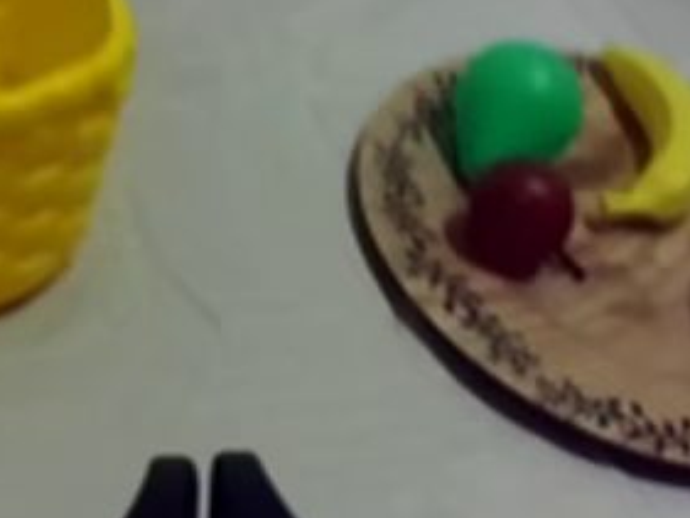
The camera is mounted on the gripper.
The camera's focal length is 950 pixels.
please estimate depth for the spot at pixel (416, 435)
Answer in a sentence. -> Seen from the camera, the spot at pixel (416, 435) lies at a depth of 0.364 meters.
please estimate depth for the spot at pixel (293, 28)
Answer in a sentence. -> Seen from the camera, the spot at pixel (293, 28) lies at a depth of 0.588 meters.
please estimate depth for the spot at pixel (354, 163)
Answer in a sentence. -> Seen from the camera, the spot at pixel (354, 163) lies at a depth of 0.487 meters.
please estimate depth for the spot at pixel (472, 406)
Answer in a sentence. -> Seen from the camera, the spot at pixel (472, 406) lies at a depth of 0.378 meters.
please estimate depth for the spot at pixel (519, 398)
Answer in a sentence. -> Seen from the camera, the spot at pixel (519, 398) lies at a depth of 0.383 meters.
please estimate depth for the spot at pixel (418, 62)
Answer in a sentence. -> Seen from the camera, the spot at pixel (418, 62) lies at a depth of 0.574 meters.
